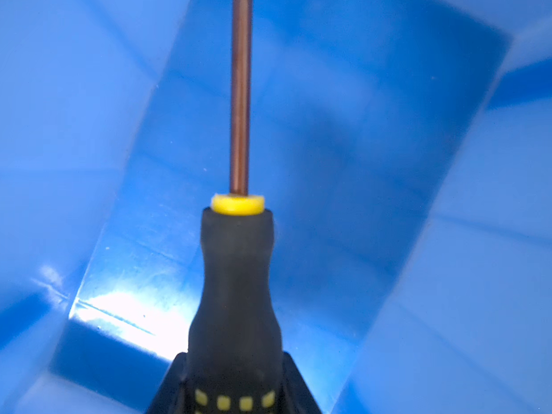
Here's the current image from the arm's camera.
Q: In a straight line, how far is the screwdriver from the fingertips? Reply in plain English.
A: 28 millimeters away.
